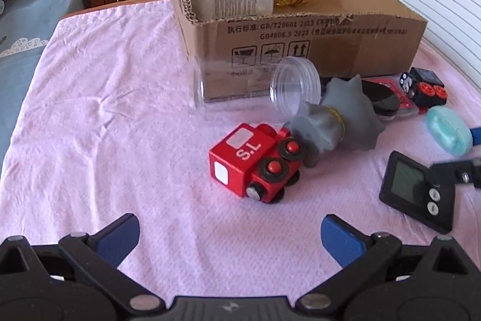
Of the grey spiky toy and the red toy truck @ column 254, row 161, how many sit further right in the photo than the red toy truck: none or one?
one
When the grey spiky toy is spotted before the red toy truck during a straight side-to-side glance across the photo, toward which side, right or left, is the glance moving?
left
